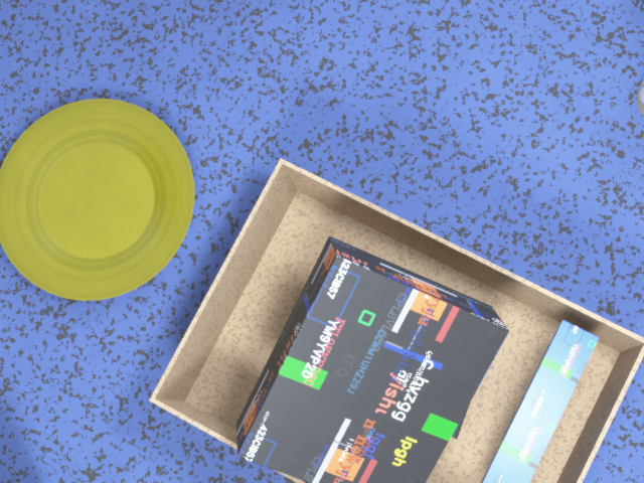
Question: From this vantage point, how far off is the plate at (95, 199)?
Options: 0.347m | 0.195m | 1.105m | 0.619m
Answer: 1.105m

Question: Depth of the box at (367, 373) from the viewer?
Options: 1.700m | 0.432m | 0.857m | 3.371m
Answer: 0.857m

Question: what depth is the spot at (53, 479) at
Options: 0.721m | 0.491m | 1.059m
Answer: 1.059m

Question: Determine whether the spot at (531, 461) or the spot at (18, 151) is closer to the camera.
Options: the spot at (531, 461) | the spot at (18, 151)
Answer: the spot at (531, 461)

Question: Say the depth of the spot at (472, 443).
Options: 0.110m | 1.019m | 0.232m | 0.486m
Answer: 1.019m

